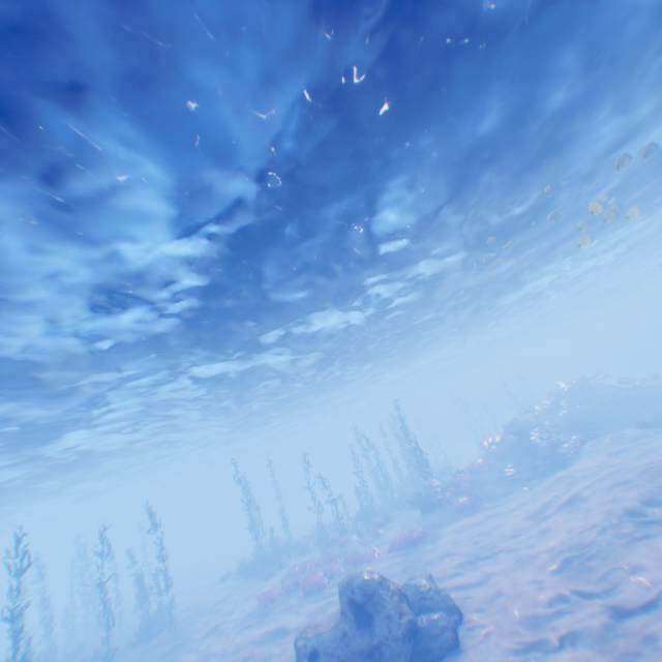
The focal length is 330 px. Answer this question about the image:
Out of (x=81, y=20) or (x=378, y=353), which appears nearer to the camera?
(x=81, y=20)

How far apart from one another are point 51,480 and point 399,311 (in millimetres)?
33027

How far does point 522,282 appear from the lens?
86.0 feet

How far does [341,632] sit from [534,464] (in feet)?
59.8

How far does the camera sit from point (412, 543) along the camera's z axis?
18.6m

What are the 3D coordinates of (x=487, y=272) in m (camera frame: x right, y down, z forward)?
(9.99, -3.73, 21.11)

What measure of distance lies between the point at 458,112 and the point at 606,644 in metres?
13.0

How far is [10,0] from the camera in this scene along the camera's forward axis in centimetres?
450

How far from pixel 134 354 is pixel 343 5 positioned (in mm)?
13914

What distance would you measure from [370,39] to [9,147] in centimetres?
705

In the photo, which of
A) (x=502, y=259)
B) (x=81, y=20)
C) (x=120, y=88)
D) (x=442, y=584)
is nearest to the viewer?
(x=81, y=20)

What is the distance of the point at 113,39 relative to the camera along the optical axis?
5207 mm

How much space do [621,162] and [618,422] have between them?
22.0m

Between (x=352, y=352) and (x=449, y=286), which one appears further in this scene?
(x=352, y=352)

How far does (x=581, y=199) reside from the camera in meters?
16.4

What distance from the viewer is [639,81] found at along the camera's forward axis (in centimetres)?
1033

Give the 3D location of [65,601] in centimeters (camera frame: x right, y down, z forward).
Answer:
(-4955, 5051, 6181)

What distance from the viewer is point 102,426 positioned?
2119cm

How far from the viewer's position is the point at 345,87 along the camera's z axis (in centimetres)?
720

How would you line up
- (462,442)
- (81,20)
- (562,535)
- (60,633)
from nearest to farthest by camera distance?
1. (81,20)
2. (562,535)
3. (60,633)
4. (462,442)

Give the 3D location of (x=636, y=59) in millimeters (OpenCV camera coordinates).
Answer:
(8751, -7774, 9477)

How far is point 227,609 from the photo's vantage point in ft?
66.2
